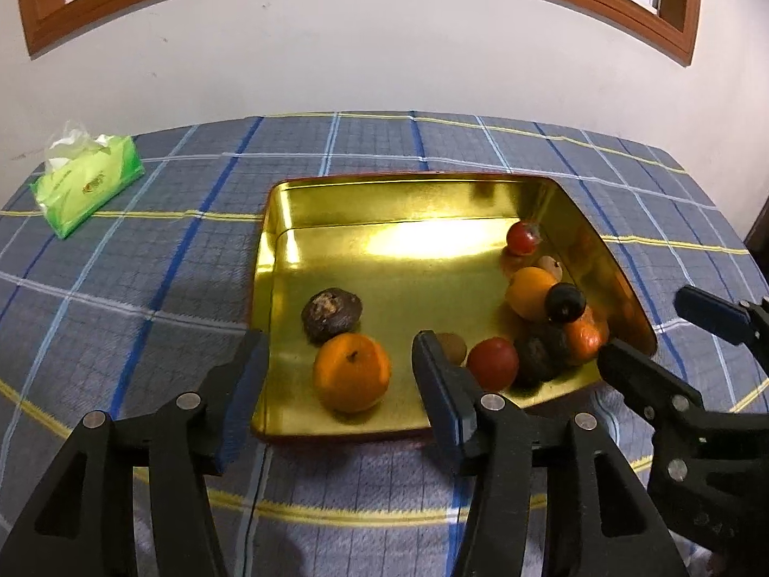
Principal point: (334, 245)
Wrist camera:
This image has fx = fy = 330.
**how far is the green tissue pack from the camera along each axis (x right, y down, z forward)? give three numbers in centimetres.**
(-27.3, -8.6, 27.7)

